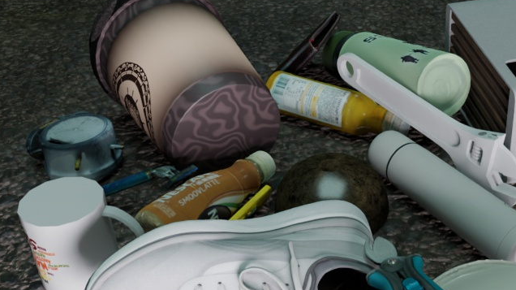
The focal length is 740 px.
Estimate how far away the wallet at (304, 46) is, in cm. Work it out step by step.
Edge pixels: (276, 72), (336, 11)
Real size across the line of sight: about 11.6 cm
Size in pixels = sqrt((336 - 276)^2 + (72 - 11)^2) = 86 px
Distance = focal length * real size / size in pixels = 740 * 11.6 / 86 = 99.8 cm
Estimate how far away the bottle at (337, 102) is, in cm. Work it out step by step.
Edge pixels: (268, 88), (409, 127)
Real size across the line of sight: about 17.9 cm
Size in pixels = sqrt((409 - 268)^2 + (127 - 88)^2) = 146 px
Distance = focal length * real size / size in pixels = 740 * 17.9 / 146 = 90.7 cm
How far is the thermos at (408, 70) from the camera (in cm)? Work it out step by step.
Edge pixels: (327, 41), (469, 92)
Real size across the line of sight: about 18.8 cm
Size in pixels = sqrt((469 - 327)^2 + (92 - 41)^2) = 151 px
Distance = focal length * real size / size in pixels = 740 * 18.8 / 151 = 92.1 cm
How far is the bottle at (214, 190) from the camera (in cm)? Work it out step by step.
Edge pixels: (139, 224), (276, 168)
Real size across the line of sight: about 15.2 cm
Size in pixels = sqrt((276 - 139)^2 + (224 - 168)^2) = 148 px
Distance = focal length * real size / size in pixels = 740 * 15.2 / 148 = 76.0 cm
